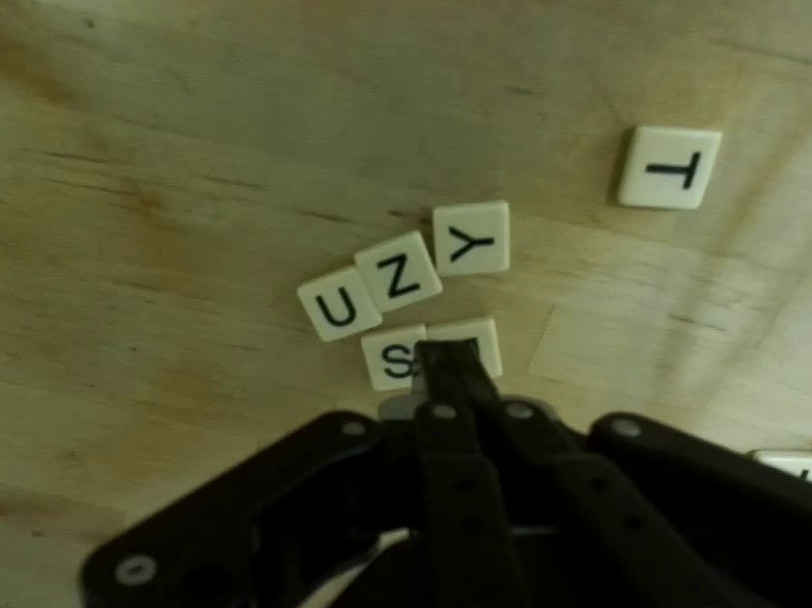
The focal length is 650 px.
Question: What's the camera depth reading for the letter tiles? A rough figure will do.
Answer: 0.17 meters.

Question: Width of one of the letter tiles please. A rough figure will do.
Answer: 0.02 meters.

